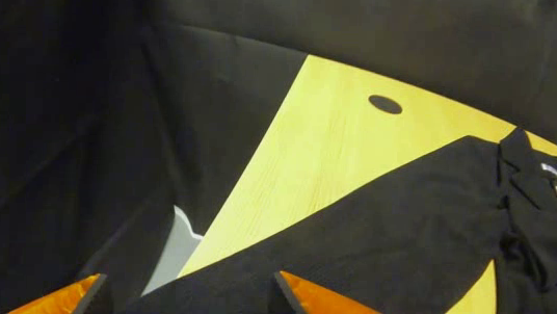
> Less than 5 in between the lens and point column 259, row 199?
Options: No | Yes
No
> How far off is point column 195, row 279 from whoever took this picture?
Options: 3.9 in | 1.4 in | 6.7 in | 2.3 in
6.7 in
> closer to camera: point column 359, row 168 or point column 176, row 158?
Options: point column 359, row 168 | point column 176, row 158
point column 359, row 168
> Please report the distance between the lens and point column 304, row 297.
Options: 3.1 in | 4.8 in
4.8 in
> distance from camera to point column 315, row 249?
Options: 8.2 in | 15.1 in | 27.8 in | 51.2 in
8.2 in
